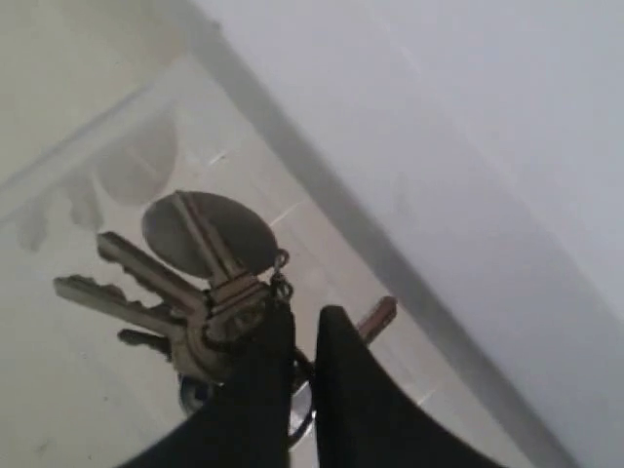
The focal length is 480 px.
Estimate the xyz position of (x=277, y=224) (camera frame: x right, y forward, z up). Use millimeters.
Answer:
(-21, 302, -6)

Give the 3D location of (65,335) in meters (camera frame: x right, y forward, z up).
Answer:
(-0.139, 0.275, -0.069)

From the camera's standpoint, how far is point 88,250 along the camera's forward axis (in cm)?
28.4

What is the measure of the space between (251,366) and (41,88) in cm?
27.5

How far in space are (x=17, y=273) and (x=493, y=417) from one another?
11.68 inches

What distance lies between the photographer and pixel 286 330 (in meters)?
0.102

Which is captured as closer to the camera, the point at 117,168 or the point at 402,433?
the point at 402,433

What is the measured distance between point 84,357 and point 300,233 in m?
0.143

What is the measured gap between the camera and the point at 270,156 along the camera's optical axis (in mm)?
307

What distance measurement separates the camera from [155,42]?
12.08 inches

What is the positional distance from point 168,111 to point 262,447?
0.886ft

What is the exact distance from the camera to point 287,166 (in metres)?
0.307

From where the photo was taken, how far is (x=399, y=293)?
12.02 inches

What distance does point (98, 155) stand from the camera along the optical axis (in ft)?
0.958

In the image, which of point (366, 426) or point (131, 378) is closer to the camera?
point (366, 426)

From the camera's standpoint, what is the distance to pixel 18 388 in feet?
0.878

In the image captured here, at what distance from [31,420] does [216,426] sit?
0.256 meters

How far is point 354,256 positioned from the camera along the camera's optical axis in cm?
30.5

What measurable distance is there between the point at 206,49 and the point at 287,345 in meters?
0.260

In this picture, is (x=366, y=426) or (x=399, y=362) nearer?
(x=366, y=426)

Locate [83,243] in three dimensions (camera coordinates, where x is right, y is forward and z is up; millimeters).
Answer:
(-133, 284, -17)
